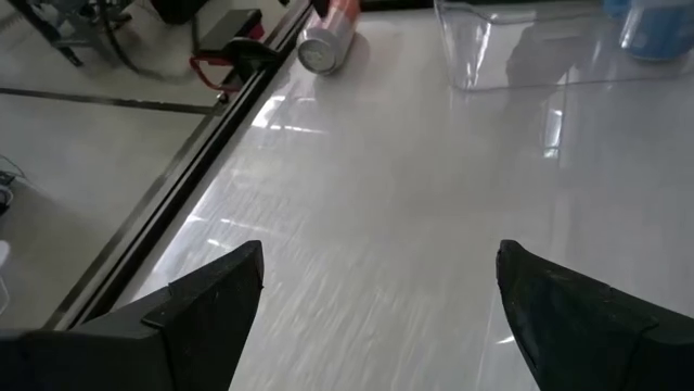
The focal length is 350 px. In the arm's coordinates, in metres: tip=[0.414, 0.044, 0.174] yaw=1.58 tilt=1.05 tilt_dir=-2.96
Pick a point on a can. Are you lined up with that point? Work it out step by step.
Can: at (326, 36)
Going straight down, the gripper lands at: (438, 380)
Offset right in the image ≈ -0.076 m
Offset up in the image ≈ 0.396 m
Image right, in the arm's axes = (cos(yaw), sin(yaw)) = (cos(1.58), sin(1.58)) = (-0.009, 1.000)
Image up, in the arm's axes = (-sin(yaw), cos(yaw)) = (-1.000, -0.009)
Move = offset right × image right + offset up × image up = -0.076 × (-0.009, 1.000) + 0.396 × (-1.000, -0.009) = (-0.395, -0.080) m
Target = tip + move = (0.414, 0.044) + (-0.395, -0.080) = (0.019, -0.036) m
Distance to move = √((-0.395)² + (-0.080)²) = 0.403 m
Lined up (within 0.02 m)? 0.403 ≥ 0.02, so no
